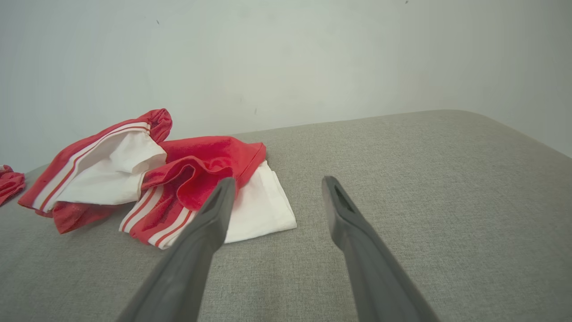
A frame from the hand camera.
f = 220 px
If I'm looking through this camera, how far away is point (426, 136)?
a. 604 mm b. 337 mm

b. 337 mm

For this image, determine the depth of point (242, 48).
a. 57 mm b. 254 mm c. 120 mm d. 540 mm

d. 540 mm

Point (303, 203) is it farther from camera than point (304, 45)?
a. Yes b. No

b. No

